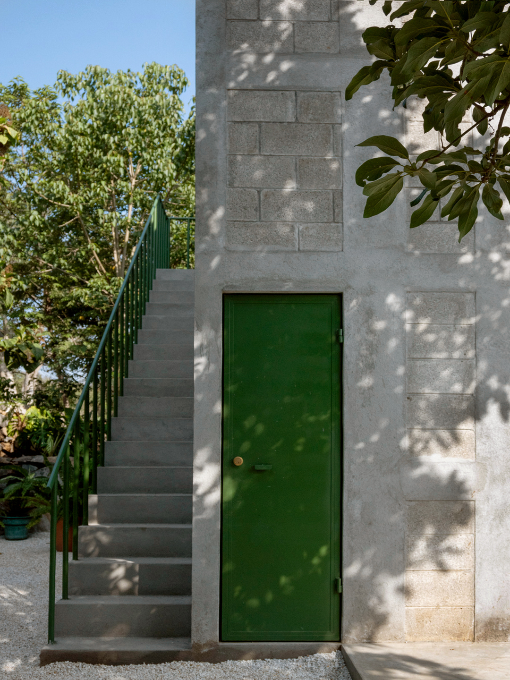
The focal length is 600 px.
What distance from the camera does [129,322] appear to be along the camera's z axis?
609 centimetres

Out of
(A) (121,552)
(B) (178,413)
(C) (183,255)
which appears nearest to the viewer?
(A) (121,552)

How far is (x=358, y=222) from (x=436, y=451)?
5.06 feet

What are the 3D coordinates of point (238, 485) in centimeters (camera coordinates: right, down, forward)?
(-11, 91, 379)

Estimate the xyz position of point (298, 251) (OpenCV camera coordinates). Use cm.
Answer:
(27, -56, 384)

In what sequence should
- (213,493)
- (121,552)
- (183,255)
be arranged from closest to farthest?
(213,493), (121,552), (183,255)

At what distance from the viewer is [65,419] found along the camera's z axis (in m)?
8.75

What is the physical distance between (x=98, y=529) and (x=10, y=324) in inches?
366

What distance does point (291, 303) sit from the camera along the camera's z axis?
12.8 feet

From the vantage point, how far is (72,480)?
709cm

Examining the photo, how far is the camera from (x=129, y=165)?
43.7 feet

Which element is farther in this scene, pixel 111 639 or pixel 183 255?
pixel 183 255

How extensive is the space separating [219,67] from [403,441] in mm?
2656

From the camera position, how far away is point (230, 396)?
3.83m

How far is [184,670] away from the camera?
3549 millimetres

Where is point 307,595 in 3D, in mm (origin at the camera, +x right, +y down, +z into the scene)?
(324, 1587, 3750)

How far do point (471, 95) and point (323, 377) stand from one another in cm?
247

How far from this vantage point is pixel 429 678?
10.5ft

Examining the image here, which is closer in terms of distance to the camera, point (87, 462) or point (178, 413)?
point (87, 462)

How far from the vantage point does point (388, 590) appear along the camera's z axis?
12.2 ft

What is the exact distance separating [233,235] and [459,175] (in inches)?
80.7

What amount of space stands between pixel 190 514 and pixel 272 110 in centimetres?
297
